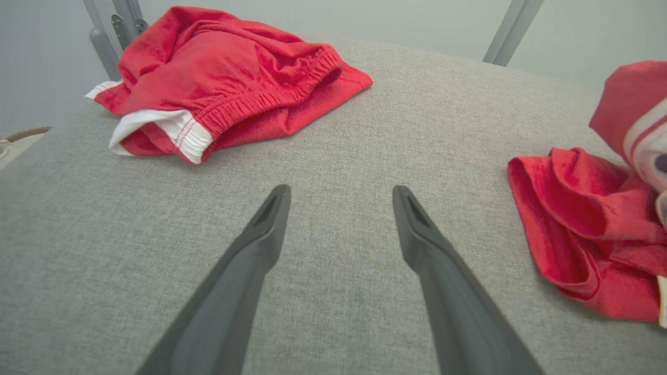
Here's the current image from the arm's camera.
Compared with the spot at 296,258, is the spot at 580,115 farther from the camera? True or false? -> true
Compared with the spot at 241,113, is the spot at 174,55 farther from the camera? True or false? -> true
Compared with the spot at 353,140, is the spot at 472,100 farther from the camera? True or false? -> true
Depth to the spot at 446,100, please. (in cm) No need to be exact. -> 27
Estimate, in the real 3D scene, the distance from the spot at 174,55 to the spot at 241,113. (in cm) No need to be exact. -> 11
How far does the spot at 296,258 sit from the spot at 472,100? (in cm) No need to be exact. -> 26
